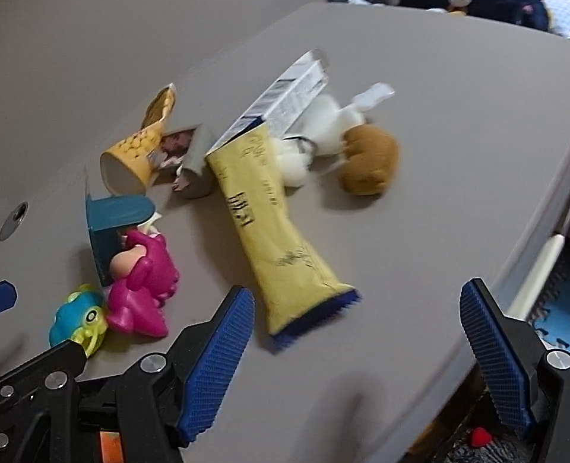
Quick one: the white carton located at 286,100 or point 418,27, which is farther out from the camera?
[A] the white carton located at 286,100 [B] point 418,27
B

At what distance from the camera does point 520,205 appear?
[A] 27 inches [B] 7 inches [C] 14 inches [D] 54 inches
B

Does the crushed yellow paper cup located at 139,146 appear deeper in the image than the dark teal carton located at 110,227?
[A] No [B] Yes
B

The brown plush located at 368,158 — depth?
[A] 8 inches [B] 5 inches
A

please estimate depth for point 148,149
[A] 11 inches [B] 3 inches [C] 6 inches
A

Camera-to-white plush located at 322,122 range?
[A] 4 inches [B] 10 inches [C] 45 inches [D] 21 inches
B

The white carton located at 286,100 to the crushed yellow paper cup located at 139,146, how far?
[A] 5 inches [B] 11 inches [C] 2 inches
A

how far away is the long yellow wrapper located at 277,235 from the white plush located at 322,122
[A] 2 inches [B] 4 inches
B

